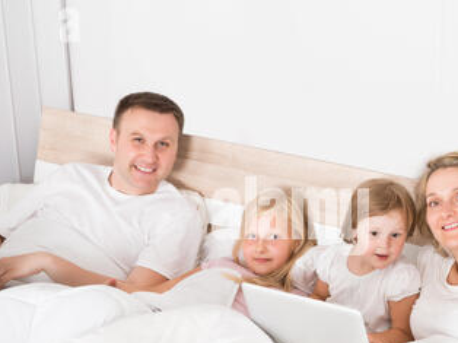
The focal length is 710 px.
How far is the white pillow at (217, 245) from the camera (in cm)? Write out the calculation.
Edges: (202, 245), (235, 245)
True size ≈ 9.4 cm
Size in the image = 235 - 202 = 33 px
Distance from the camera = focal length · true size / size in the image = 710 · 9.4 / 33 = 202.2 cm
